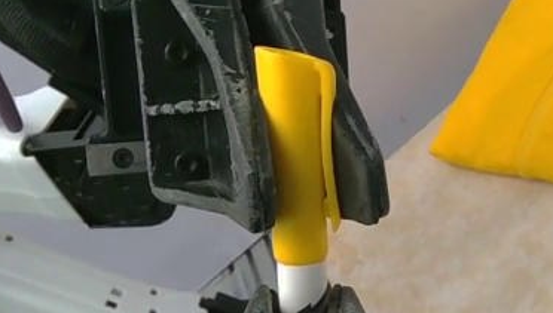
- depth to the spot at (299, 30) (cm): 14.3
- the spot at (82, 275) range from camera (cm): 46.8
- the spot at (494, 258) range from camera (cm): 53.4
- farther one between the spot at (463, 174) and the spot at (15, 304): spot at (463, 174)
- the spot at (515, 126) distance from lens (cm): 57.9
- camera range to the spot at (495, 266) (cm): 52.9
